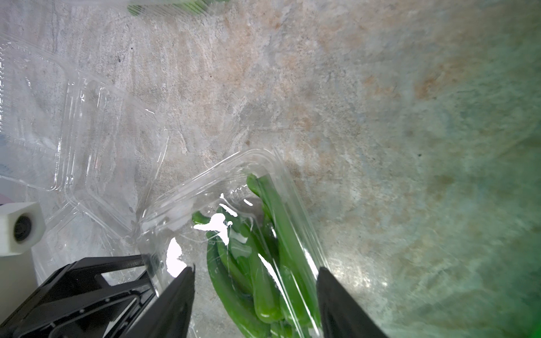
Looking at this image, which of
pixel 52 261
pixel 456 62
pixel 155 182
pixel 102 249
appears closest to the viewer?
pixel 456 62

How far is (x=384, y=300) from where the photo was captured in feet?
0.493

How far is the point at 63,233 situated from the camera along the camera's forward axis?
0.349m

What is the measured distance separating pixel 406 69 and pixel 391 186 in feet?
0.252

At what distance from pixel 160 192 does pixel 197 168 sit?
2.64 inches

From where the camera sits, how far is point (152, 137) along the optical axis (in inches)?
9.11

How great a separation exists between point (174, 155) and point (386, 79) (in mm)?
214

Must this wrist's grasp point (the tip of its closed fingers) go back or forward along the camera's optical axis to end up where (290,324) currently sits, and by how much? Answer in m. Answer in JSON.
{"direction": "forward", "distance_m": 0.036}

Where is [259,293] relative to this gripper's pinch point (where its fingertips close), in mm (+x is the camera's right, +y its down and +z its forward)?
(-1, 27, 31)

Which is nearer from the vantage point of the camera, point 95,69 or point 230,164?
point 230,164

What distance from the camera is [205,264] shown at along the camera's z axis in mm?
218

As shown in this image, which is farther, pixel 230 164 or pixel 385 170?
pixel 230 164

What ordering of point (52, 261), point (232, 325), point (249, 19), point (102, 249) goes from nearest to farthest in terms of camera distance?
1. point (249, 19)
2. point (232, 325)
3. point (102, 249)
4. point (52, 261)

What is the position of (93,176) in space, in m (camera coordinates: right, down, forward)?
(-0.255, 0.011, 0.290)

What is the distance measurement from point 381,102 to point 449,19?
0.056 m

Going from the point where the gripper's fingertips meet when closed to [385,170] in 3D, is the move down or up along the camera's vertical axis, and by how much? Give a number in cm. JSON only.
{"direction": "up", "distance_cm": 4.9}

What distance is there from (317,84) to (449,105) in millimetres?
87

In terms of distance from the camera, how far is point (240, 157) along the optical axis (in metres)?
0.187

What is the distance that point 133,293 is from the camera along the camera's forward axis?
0.158 meters

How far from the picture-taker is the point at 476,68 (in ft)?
0.382

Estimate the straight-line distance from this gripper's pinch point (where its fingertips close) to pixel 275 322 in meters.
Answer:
0.067

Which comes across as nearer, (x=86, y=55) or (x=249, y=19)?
(x=249, y=19)

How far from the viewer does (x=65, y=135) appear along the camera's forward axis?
0.310 metres

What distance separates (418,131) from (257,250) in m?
0.136

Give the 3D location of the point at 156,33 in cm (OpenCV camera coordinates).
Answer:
(-11.6, -14.1, 21.2)

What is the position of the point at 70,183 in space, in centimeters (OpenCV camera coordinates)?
(-32.1, 2.3, 31.9)

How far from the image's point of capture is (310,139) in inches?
6.28
